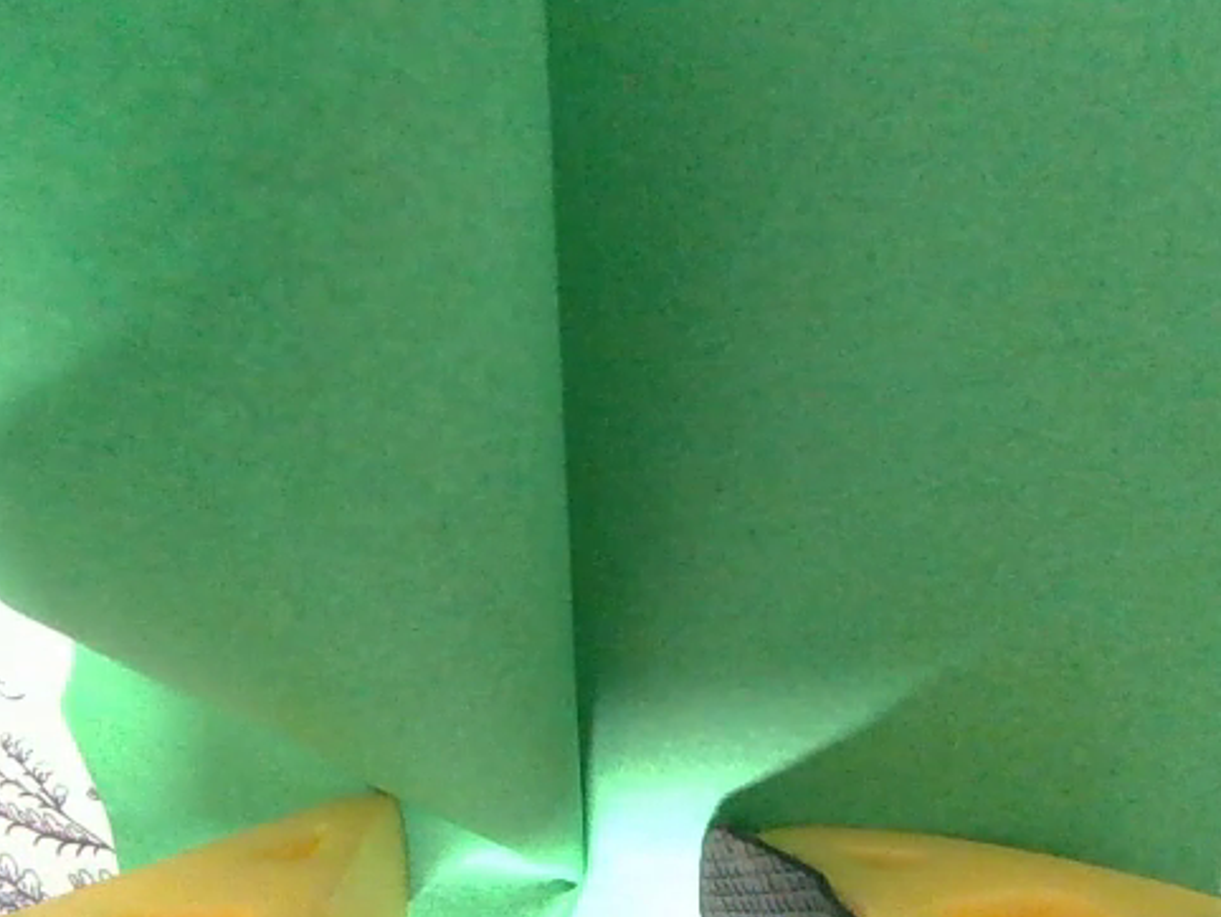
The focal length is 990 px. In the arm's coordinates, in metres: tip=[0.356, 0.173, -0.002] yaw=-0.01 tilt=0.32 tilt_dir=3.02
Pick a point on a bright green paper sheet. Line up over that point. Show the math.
Bright green paper sheet: pixel (637, 343)
Going straight down, the gripper lands at: (602, 834)
Offset right in the image ≈ 0.005 m
Offset up in the image ≈ 0.049 m
Image right, in the arm's axes = (cos(yaw), sin(yaw)) = (cos(-0.01), sin(-0.01)) = (1.000, -0.010)
Image up, in the arm's axes = (-sin(yaw), cos(yaw)) = (0.010, 1.000)
Move = offset right * image right + offset up * image up = 0.005 * (1.000, -0.010) + 0.049 * (0.010, 1.000) = (0.005, 0.049) m
Target = tip + move = (0.356, 0.173) + (0.005, 0.049) = (0.361, 0.222) m
Length of the move = sqrt(0.005^2 + 0.049^2) = 0.049 m
Lined up to begin with (within 0.02 m)? 0.049 >= 0.02, so no
